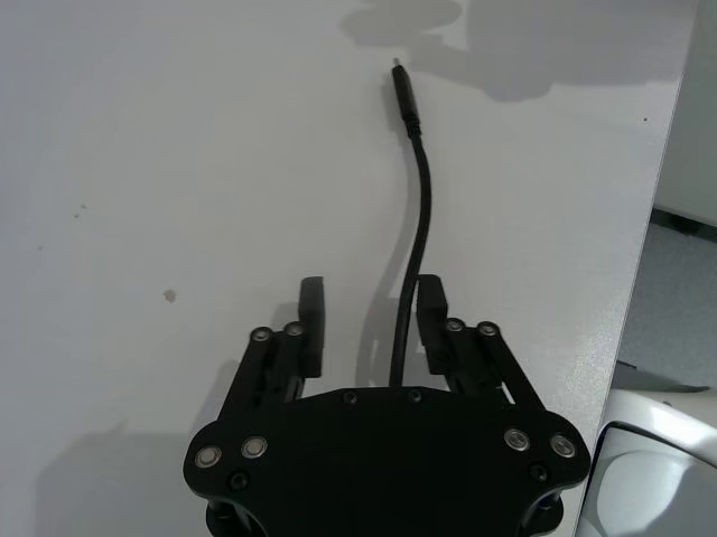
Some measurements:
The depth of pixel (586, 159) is 10 in.
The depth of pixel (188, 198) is 9 in.
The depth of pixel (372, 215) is 9 in.
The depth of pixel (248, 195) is 9 in.
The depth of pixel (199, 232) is 8 in.
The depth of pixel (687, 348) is 33 in.
